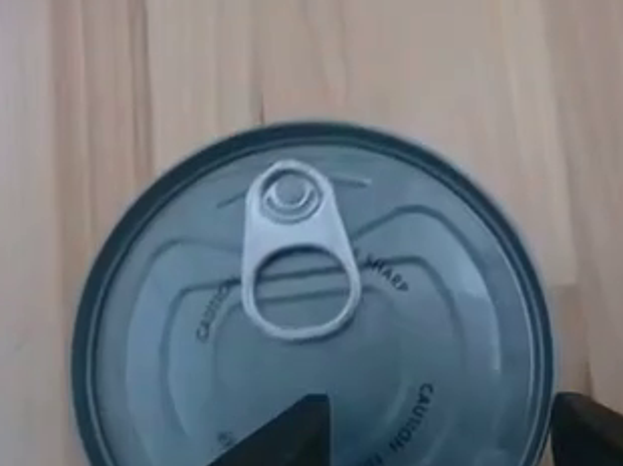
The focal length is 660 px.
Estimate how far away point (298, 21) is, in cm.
15.7
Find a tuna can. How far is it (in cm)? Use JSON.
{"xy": [312, 270], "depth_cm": 11.2}
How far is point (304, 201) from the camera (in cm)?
11.3
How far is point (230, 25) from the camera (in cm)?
15.7
